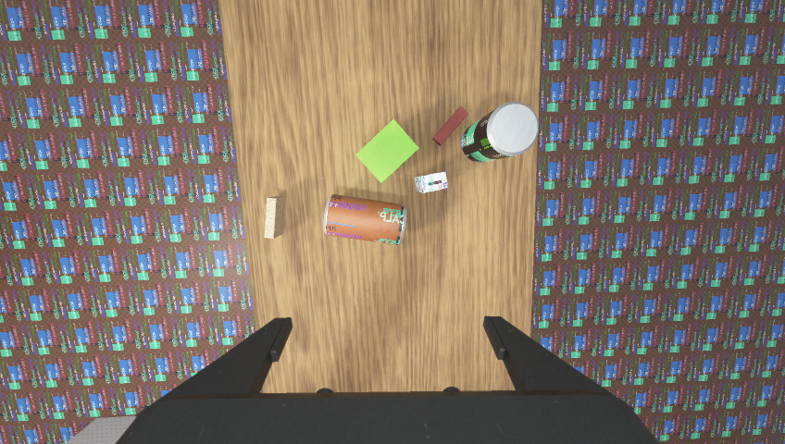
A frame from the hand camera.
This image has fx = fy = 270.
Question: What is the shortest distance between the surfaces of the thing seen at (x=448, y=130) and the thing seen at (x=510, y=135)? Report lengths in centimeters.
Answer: 1.4

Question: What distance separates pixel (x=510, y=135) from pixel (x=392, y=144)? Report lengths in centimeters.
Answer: 15.6

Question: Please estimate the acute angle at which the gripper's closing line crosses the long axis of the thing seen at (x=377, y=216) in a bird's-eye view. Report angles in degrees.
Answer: 9

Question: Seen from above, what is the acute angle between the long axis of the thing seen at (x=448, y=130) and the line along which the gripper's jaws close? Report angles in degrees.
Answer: 49

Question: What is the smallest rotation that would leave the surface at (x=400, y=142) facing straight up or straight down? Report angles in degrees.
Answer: 0

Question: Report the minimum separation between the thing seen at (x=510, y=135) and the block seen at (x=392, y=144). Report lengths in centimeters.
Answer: 7.9

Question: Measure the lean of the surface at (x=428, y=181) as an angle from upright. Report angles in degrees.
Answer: 90

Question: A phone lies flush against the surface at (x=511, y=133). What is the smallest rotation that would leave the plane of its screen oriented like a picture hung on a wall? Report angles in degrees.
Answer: 90

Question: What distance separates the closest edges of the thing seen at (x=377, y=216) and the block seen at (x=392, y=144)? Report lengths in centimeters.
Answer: 2.8

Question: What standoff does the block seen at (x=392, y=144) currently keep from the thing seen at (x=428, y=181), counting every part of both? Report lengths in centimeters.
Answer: 3.0

